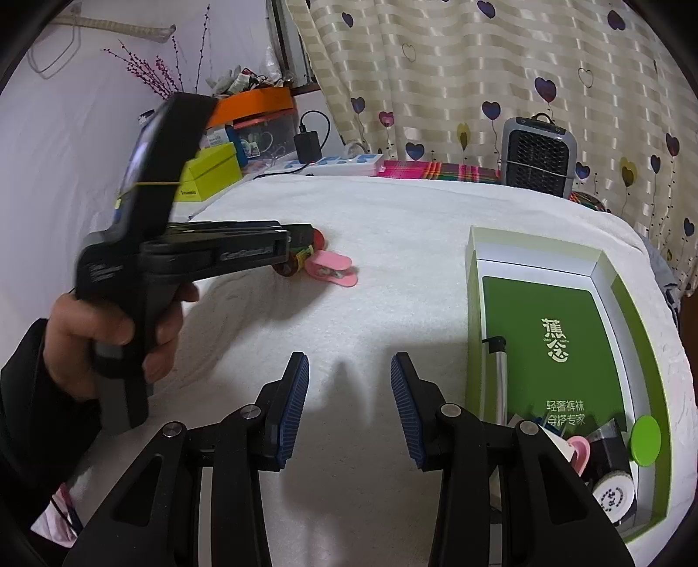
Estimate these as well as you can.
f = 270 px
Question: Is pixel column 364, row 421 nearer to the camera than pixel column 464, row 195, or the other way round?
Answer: Pixel column 364, row 421.

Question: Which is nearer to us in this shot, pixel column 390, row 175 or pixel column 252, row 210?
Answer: Pixel column 252, row 210.

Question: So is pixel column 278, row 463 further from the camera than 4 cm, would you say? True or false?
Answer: True.

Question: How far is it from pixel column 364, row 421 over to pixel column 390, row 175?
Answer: About 43.2 cm.

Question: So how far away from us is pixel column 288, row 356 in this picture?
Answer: About 18.6 cm.

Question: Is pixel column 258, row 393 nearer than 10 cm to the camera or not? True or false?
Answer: False.

